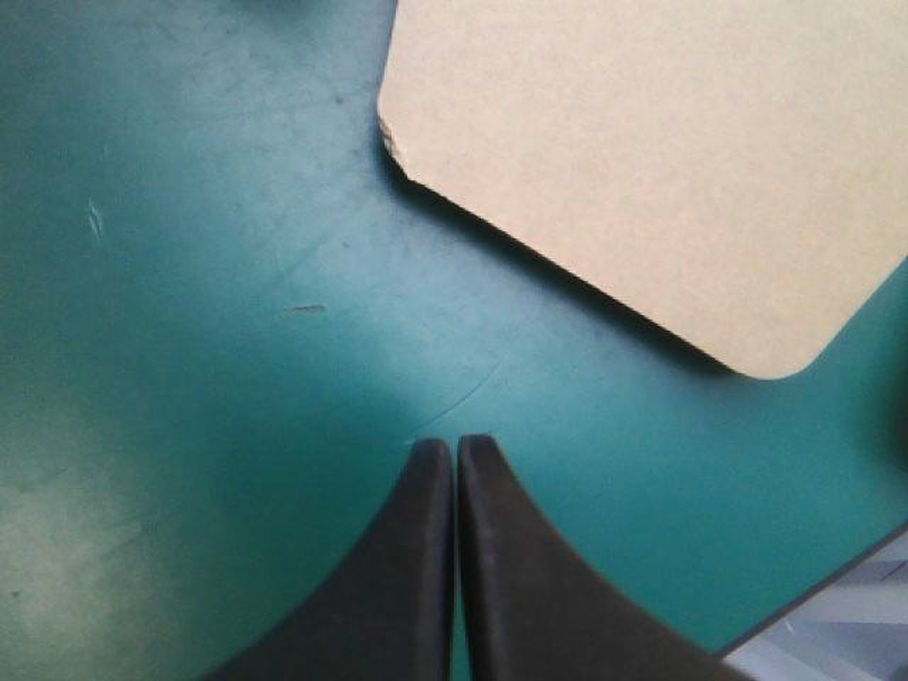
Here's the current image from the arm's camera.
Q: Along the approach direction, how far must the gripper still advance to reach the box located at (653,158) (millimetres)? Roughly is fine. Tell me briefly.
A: Roughly 84 mm.
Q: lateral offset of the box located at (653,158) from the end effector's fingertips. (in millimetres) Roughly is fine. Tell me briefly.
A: Approximately 53 mm right.
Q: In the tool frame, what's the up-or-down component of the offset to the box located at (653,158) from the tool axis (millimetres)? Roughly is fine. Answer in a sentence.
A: You need 43 mm up.
